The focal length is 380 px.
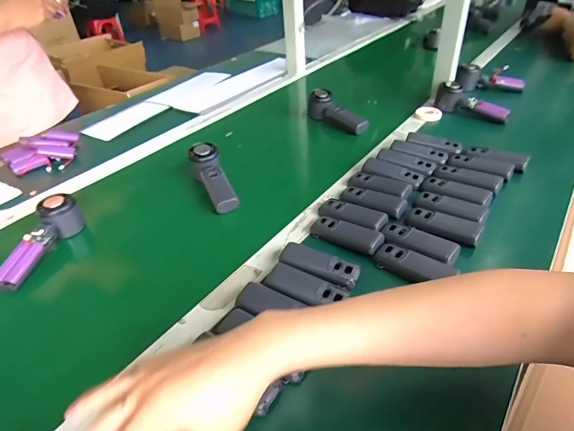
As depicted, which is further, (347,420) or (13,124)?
(13,124)

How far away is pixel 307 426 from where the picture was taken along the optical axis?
0.417 m

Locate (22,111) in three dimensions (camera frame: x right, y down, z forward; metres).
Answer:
(-0.613, -0.240, 0.881)

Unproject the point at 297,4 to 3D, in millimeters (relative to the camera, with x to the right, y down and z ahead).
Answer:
(27, -559, 1006)

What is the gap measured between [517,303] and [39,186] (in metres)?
0.796

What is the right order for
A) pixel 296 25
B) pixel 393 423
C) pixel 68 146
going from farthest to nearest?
pixel 296 25
pixel 68 146
pixel 393 423

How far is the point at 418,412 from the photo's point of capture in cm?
40.9

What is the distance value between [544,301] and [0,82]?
103.1cm

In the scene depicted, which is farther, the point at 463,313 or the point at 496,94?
the point at 496,94

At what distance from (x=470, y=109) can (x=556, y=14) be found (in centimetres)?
93.1

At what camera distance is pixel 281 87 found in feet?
3.573

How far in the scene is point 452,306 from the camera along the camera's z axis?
28.9 cm

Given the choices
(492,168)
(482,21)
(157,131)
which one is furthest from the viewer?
(482,21)

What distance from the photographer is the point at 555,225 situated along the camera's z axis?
908mm

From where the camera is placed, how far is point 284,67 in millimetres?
1161

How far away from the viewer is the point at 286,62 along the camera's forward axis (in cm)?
114.2

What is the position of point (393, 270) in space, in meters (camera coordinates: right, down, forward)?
(0.140, 0.073, 0.499)

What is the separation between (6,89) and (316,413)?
917 mm

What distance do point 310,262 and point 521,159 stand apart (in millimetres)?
433

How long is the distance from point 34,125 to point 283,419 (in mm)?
896

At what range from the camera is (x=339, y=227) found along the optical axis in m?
0.551

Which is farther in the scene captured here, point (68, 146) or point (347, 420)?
point (68, 146)

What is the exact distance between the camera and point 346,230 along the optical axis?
547mm
